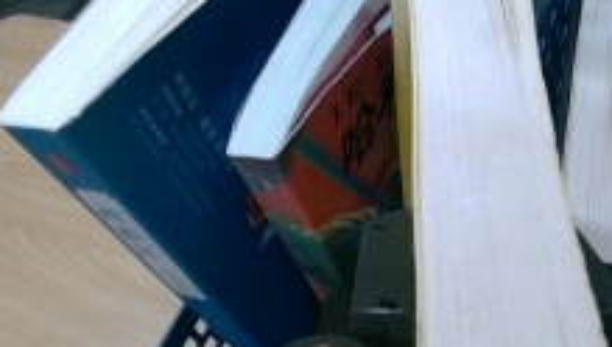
Q: Does the spot at pixel <152, 4> lie beyond 20 cm of the camera? Reply YES or NO.
A: YES
Q: How far into the scene is the spot at pixel <4, 205>, counting from the camera (cm)? Roughly is fine. Digits only.
A: 56
Q: How far does the camera sit from the spot at pixel <146, 104> (cm)? Roughly is fine. Digits only.
A: 23
Q: I'd like to know which is nearer the camera: the spot at pixel <596, 144> or the spot at pixel <57, 60>.
A: spot at pixel <596, 144>
